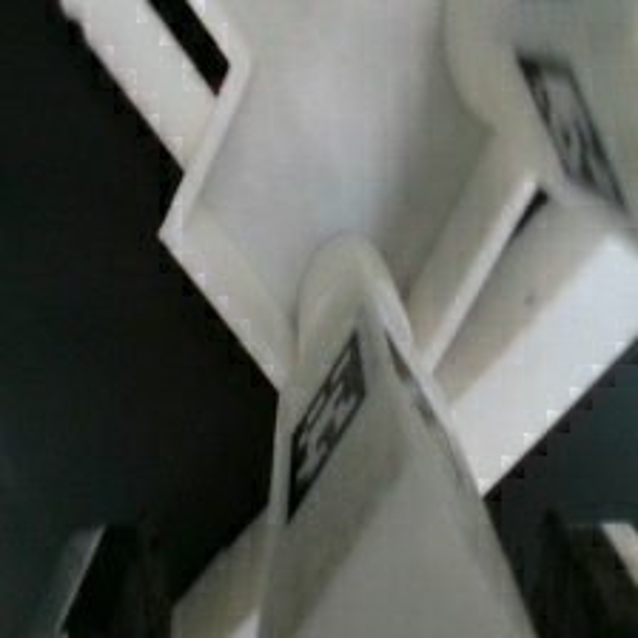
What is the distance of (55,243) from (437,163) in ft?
0.391

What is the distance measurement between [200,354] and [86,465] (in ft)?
0.151

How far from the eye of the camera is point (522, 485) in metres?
0.167

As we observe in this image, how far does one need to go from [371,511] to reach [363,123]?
0.090 metres

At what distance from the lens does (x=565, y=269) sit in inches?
4.89

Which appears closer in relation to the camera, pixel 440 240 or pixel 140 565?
pixel 140 565

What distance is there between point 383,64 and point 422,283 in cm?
4.0

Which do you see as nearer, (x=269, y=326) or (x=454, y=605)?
(x=454, y=605)

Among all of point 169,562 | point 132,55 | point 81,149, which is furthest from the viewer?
point 169,562

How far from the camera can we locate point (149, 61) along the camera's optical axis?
0.374ft

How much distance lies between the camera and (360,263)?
122 millimetres

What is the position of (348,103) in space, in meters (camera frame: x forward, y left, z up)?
(0.136, -0.008, 0.036)

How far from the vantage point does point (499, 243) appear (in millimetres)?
124

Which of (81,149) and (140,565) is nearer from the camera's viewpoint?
(140,565)

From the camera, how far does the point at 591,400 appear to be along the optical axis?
16.2cm

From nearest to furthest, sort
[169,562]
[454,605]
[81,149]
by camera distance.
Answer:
1. [454,605]
2. [81,149]
3. [169,562]

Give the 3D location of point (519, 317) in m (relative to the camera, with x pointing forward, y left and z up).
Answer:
(0.126, -0.055, -0.001)

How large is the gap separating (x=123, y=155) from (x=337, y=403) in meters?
0.088

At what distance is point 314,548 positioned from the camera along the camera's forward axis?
68mm

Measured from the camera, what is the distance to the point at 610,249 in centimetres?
12.2

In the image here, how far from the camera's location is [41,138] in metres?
0.134

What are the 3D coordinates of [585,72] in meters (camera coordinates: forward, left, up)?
(0.074, -0.043, 0.022)

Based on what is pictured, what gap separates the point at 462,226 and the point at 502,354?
2.5cm
